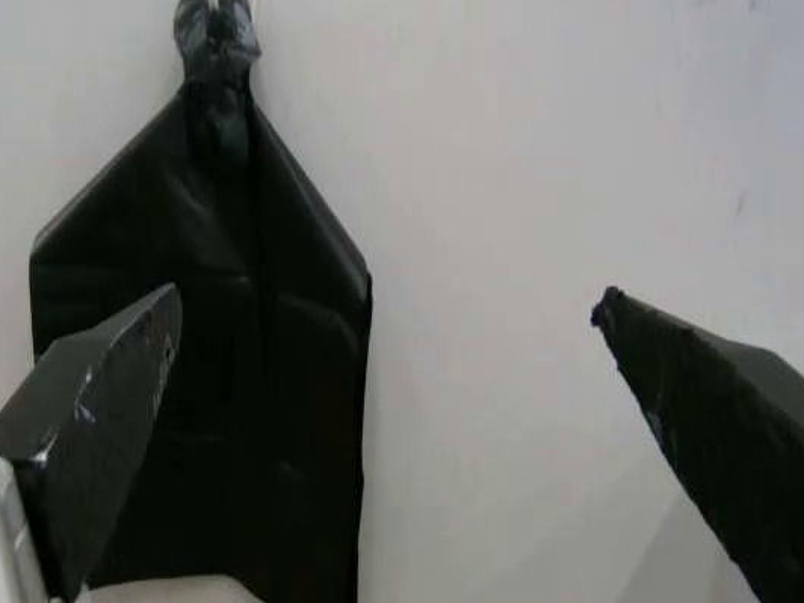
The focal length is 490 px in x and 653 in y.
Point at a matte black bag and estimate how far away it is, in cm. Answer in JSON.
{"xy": [247, 488], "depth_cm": 44.9}
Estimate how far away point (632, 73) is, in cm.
40.5
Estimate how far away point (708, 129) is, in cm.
40.6
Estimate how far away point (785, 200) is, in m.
0.41
